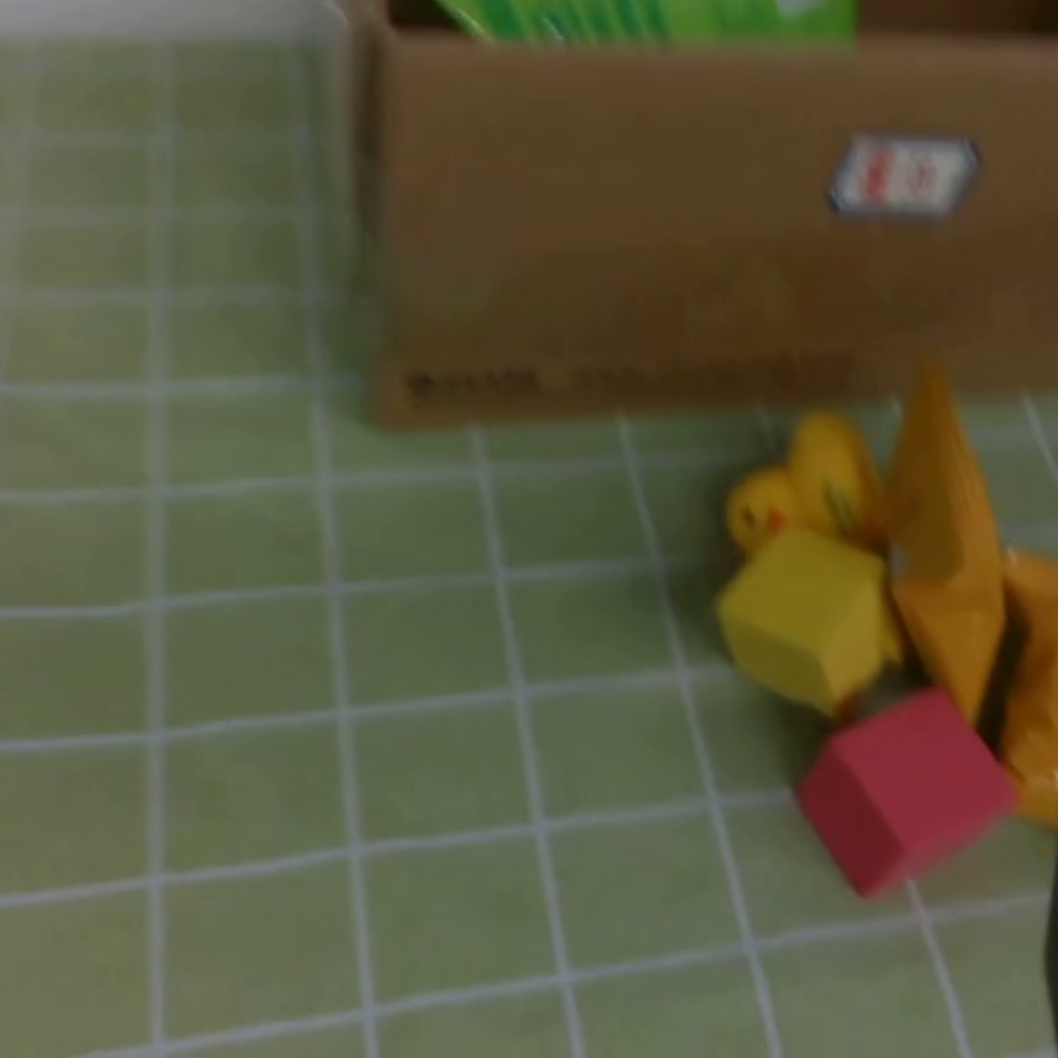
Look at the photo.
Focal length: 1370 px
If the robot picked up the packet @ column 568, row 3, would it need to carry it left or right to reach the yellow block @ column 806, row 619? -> right
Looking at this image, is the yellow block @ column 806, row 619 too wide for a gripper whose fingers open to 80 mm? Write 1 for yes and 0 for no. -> 0
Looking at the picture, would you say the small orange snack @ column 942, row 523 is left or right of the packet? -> right
